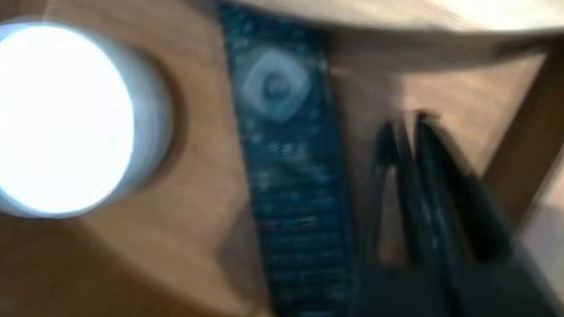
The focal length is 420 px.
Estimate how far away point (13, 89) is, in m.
0.164
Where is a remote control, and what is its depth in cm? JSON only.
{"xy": [285, 172], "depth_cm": 18.7}
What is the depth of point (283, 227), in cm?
19.0
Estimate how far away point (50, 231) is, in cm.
21.5
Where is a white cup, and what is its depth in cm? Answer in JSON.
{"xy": [55, 104], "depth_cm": 16.5}
